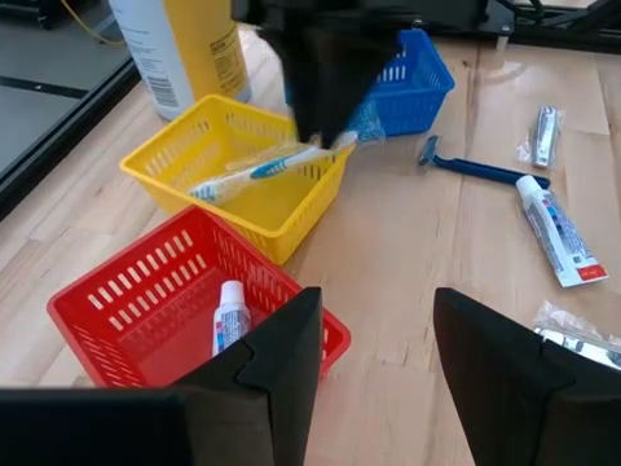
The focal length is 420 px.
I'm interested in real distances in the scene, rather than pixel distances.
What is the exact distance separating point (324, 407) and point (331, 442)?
0.021 m

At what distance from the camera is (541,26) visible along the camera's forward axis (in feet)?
1.596

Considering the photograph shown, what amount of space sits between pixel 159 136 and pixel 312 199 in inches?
5.63

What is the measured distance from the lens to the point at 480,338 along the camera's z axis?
7.5 cm

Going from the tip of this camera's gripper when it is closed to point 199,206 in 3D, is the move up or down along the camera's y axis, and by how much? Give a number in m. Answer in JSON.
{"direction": "up", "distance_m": 0.038}

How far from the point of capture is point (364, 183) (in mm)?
378

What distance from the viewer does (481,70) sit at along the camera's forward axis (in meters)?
0.477

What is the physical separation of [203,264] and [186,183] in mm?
95

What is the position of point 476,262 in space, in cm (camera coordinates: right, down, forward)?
(12.9, 2.3, 31.5)

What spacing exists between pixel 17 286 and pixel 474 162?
0.392 metres

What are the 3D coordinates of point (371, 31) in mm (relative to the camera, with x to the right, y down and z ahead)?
(34, -112, 232)

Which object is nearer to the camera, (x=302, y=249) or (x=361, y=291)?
(x=361, y=291)

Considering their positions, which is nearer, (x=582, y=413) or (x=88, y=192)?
(x=582, y=413)

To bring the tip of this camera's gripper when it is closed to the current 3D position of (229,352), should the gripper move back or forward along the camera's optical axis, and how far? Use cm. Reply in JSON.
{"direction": "back", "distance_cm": 3.6}

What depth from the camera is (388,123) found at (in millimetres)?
396

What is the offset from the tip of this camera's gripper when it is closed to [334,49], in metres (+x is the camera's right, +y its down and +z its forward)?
(-0.005, -0.125, 0.131)

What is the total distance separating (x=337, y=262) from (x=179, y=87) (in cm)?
23.9

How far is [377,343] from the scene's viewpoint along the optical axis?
28.2 cm

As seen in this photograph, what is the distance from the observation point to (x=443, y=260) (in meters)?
0.319

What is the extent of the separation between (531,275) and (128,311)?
11.46 inches

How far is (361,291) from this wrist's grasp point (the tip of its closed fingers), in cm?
20.2

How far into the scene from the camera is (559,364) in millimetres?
62

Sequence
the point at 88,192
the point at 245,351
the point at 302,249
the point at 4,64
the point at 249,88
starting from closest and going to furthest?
the point at 245,351 → the point at 302,249 → the point at 88,192 → the point at 249,88 → the point at 4,64

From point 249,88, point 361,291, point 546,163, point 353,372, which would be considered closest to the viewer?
point 353,372

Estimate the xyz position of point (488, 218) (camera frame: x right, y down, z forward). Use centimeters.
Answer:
(14.9, -1.2, 34.0)

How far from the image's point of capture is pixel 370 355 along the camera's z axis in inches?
10.91

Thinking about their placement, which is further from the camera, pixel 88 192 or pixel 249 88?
pixel 249 88
